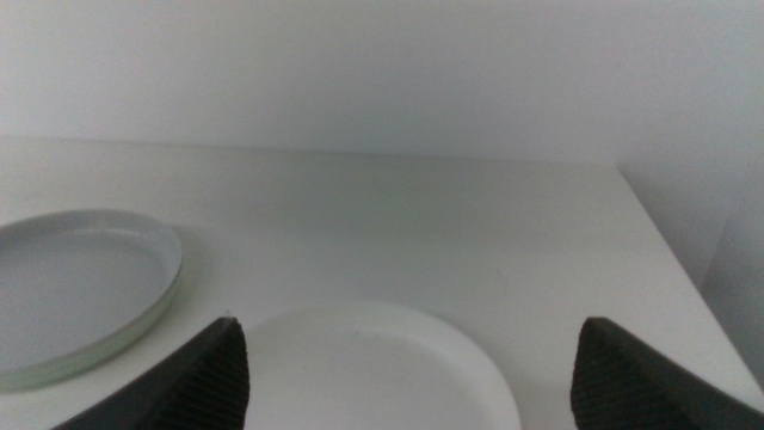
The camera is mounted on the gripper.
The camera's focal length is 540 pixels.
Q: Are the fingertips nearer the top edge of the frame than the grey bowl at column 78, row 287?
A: no
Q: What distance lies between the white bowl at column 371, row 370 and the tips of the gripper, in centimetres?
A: 22.6cm
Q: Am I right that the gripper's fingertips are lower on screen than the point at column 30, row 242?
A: yes
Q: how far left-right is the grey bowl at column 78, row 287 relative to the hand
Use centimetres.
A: 23.2cm to the left
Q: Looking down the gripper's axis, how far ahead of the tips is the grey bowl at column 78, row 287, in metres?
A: 0.256m
